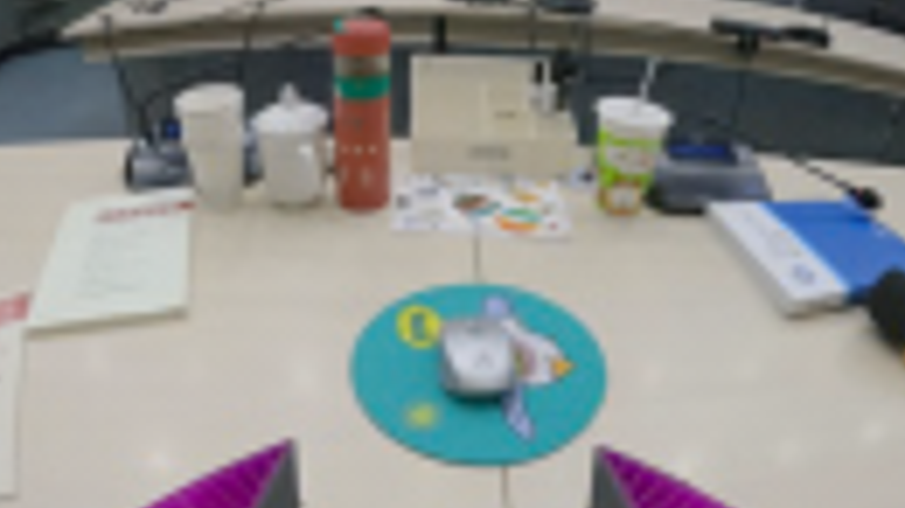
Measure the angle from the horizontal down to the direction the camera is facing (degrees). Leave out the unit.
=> 35
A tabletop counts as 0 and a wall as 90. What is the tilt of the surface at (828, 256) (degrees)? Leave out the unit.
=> 1
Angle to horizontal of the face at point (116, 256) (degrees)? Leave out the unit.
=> 0
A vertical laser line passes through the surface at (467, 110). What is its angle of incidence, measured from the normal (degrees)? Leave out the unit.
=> 31
